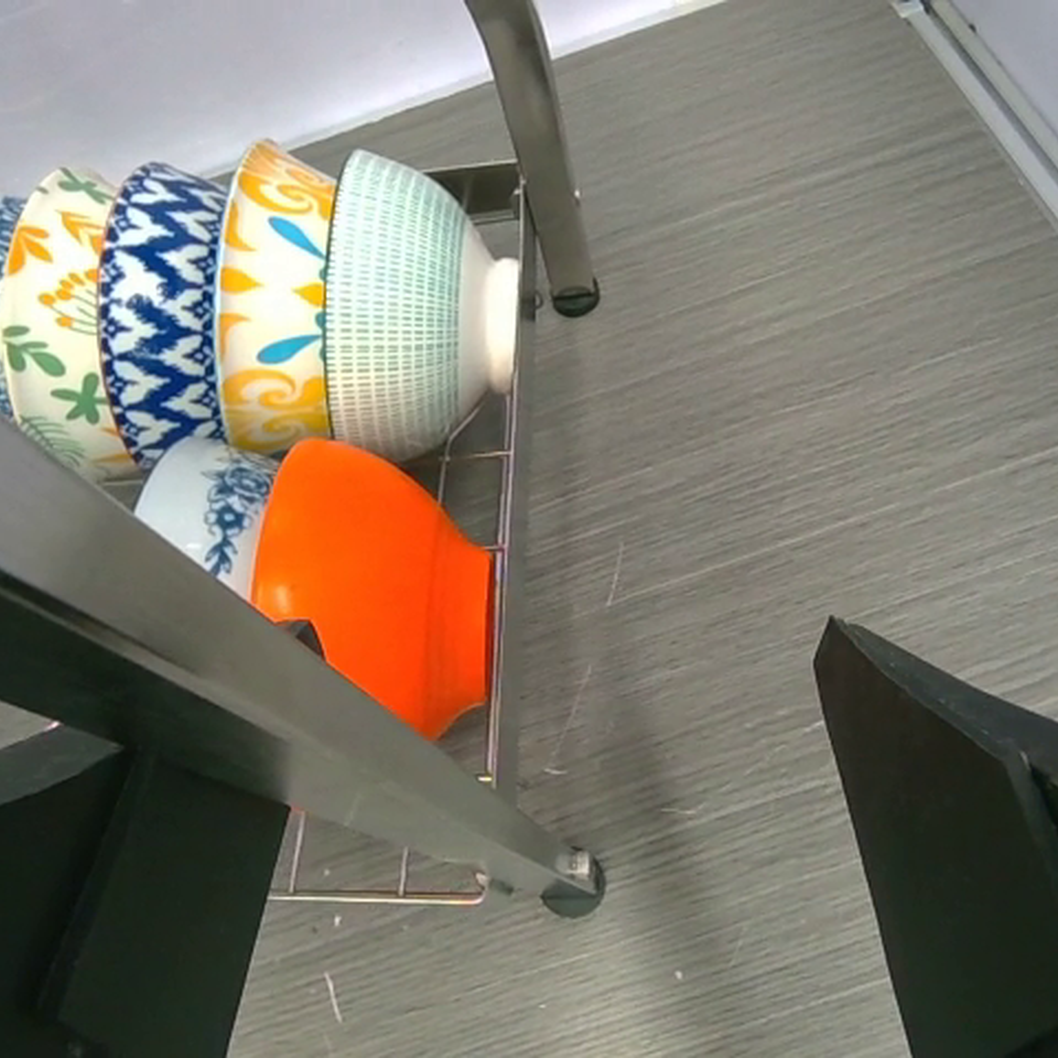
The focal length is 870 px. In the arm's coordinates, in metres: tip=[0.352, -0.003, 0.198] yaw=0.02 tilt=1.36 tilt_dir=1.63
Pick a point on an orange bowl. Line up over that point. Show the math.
Orange bowl: pixel (362, 560)
Going straight down, the gripper lands at: (661, 820)
Offset right in the picture ≈ -0.063 m
Offset up in the picture ≈ 0.045 m
Picture right, in the arm's axes = (cos(yaw), sin(yaw)) = (cos(0.02), sin(0.02)) = (1.000, 0.020)
Picture up, in the arm's axes = (-sin(yaw), cos(yaw)) = (-0.020, 1.000)
Move = offset right * picture right + offset up * picture up = -0.063 * (1.000, 0.020) + 0.045 * (-0.020, 1.000) = (-0.064, 0.044) m
Goal = tip + move = (0.352, -0.003) + (-0.064, 0.044) = (0.288, 0.041) m
Distance to move = sqrt((-0.064)^2 + 0.044^2) = 0.078 m
Lined up before the move (within 0.02 m)? 0.078 >= 0.02, so no
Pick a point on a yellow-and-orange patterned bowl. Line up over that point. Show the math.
Yellow-and-orange patterned bowl: pixel (278, 199)
Going straight down, the gripper lands at: (661, 820)
Offset right in the picture ≈ -0.098 m
Offset up in the picture ≈ 0.164 m
Picture right, in the arm's axes = (cos(yaw), sin(yaw)) = (cos(0.02), sin(0.02)) = (1.000, 0.020)
Picture up, in the arm's axes = (-sin(yaw), cos(yaw)) = (-0.020, 1.000)
Move = offset right * picture right + offset up * picture up = -0.098 * (1.000, 0.020) + 0.164 * (-0.020, 1.000) = (-0.101, 0.162) m
Goal = tip + move = (0.352, -0.003) + (-0.101, 0.162) = (0.251, 0.159) m
Distance to move = sqrt((-0.101)^2 + 0.162^2) = 0.191 m
Lined up before the move (within 0.02 m)? 0.191 >= 0.02, so no
